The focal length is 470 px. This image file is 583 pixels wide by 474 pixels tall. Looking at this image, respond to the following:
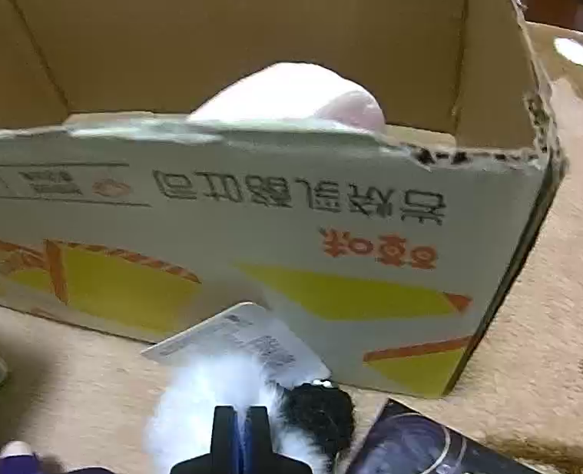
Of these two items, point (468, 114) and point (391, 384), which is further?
point (468, 114)

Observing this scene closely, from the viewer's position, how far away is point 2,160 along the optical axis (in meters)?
0.097

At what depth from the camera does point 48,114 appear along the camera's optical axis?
26.2 cm

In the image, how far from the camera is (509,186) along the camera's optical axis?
0.246 ft

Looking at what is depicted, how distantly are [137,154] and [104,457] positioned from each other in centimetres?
12.0

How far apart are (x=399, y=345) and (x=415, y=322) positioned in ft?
0.048

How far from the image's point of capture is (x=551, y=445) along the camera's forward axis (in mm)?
135

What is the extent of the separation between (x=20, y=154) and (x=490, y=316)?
117 millimetres

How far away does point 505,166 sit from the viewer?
0.237 ft

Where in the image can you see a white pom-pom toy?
(197, 404)

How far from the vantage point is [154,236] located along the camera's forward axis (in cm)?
11.2

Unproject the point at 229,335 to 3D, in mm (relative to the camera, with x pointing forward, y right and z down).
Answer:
(137, -18, 29)

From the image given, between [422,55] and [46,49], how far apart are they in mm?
206

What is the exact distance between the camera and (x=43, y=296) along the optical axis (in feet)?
0.548

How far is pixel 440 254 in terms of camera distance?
94 millimetres

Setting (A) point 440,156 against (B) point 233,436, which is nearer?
(A) point 440,156

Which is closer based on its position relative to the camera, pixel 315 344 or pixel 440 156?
pixel 440 156

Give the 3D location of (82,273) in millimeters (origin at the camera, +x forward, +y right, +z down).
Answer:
(140, -66, 11)

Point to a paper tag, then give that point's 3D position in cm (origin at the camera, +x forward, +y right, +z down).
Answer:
[231,339], at (13.8, -1.8, 3.0)
